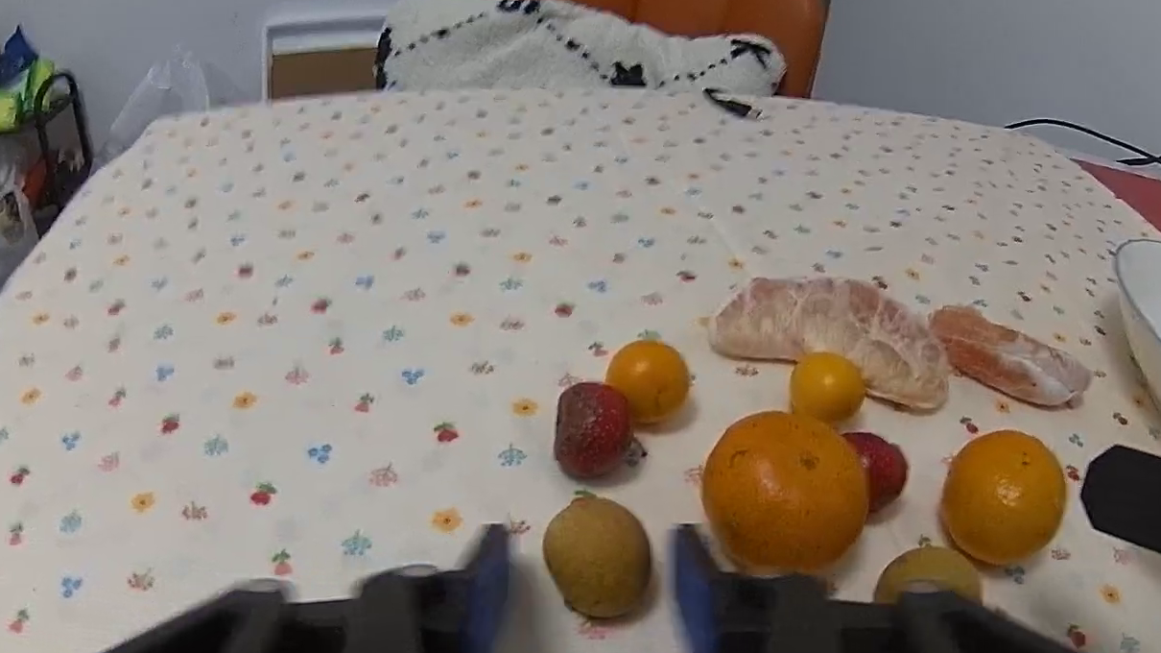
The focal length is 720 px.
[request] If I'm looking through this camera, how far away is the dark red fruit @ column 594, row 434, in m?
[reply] 0.186
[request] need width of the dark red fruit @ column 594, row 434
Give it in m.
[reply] 0.020
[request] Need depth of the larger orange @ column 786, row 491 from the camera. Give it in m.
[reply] 0.160
